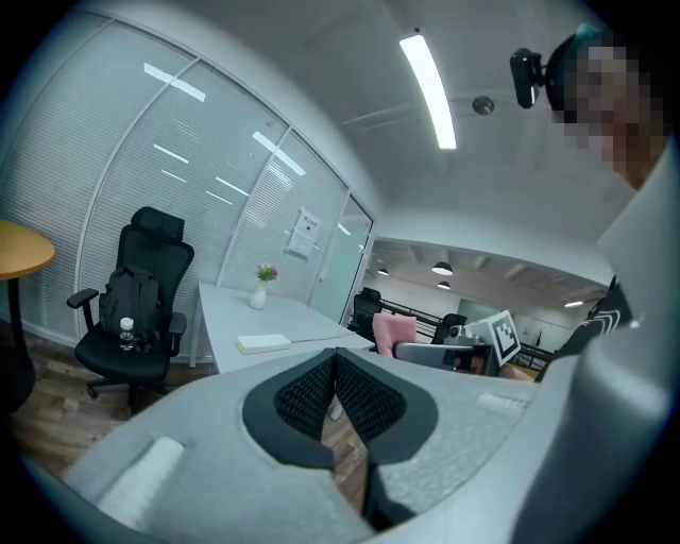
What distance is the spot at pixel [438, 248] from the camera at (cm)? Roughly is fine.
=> 241 centimetres
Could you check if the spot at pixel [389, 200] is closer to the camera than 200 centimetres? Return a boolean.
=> false
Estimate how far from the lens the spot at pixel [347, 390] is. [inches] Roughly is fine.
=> 3 inches
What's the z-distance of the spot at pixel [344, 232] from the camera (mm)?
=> 2373 millimetres
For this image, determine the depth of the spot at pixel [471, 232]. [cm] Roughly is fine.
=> 205 centimetres
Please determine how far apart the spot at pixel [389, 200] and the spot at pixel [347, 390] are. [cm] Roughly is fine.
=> 351 centimetres
